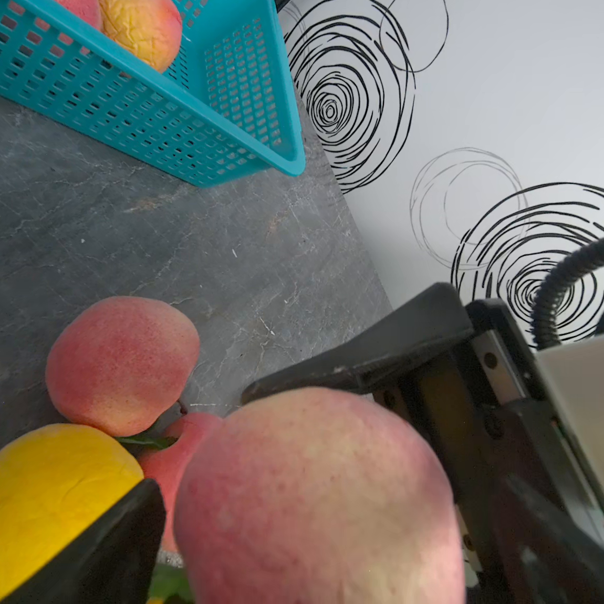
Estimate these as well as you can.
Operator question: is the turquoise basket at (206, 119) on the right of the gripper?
No.
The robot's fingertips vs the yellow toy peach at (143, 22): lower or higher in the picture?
The robot's fingertips are lower in the picture.
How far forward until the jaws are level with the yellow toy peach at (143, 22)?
The yellow toy peach at (143, 22): 11.2 inches.
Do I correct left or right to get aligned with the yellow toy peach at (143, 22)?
Left, that's it.
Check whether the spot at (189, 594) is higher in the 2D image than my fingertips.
No.
